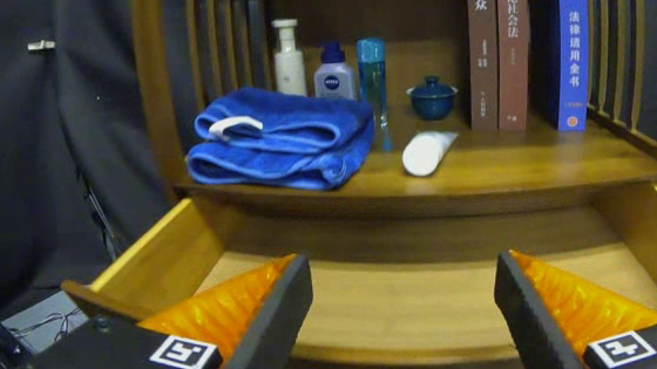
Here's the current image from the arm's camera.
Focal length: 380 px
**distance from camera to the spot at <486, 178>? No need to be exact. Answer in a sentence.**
In camera coordinates, the spot at <486, 178> has a depth of 14 in.

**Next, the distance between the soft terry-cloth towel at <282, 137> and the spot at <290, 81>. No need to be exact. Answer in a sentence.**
Between the soft terry-cloth towel at <282, 137> and the spot at <290, 81>, the distance is 8 in.

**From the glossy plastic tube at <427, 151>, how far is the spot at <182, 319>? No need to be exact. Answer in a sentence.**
From the glossy plastic tube at <427, 151> to the spot at <182, 319> it is 14 in.

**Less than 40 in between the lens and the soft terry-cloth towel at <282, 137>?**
yes

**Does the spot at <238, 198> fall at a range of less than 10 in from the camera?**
no

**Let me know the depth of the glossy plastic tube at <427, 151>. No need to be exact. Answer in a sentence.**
Judging by eye, the glossy plastic tube at <427, 151> is 16 in from the camera.

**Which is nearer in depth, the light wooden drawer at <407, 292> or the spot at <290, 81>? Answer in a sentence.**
Comparing the light wooden drawer at <407, 292> and the spot at <290, 81>, the smaller distance from the camera belongs to the light wooden drawer at <407, 292>.

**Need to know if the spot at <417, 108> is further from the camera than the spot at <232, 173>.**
yes

